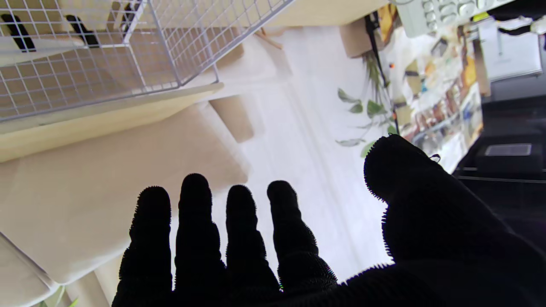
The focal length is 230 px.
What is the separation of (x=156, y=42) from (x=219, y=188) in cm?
33.3

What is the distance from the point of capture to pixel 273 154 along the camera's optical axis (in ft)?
2.262

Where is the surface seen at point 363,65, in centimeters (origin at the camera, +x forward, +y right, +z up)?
(94.9, 39.9, 36.4)

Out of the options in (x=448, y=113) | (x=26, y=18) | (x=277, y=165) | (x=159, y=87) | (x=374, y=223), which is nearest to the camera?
(x=26, y=18)

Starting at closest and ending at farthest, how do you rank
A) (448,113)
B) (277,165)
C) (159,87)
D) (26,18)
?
(26,18) → (159,87) → (277,165) → (448,113)

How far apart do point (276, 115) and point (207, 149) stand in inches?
10.41

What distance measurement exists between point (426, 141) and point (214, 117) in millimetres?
1606

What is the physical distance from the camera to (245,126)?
2.081ft

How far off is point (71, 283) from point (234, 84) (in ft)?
1.704

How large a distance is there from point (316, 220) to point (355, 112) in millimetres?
461

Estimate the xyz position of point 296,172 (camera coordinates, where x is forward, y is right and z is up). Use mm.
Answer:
(742, 97, -57)

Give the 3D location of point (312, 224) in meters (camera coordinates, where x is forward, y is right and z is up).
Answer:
(0.771, 0.156, -0.230)

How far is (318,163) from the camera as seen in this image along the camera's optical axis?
2.646ft

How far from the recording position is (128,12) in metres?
0.377

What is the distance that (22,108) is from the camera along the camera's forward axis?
36.3 cm

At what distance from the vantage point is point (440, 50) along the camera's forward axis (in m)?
1.770

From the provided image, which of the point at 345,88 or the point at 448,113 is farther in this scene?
the point at 448,113

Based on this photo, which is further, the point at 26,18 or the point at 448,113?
the point at 448,113

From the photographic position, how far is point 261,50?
0.703m

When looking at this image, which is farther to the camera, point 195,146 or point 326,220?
point 326,220

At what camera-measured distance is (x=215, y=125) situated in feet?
1.826

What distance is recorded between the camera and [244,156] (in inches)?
23.94

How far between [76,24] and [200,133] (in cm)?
27.7
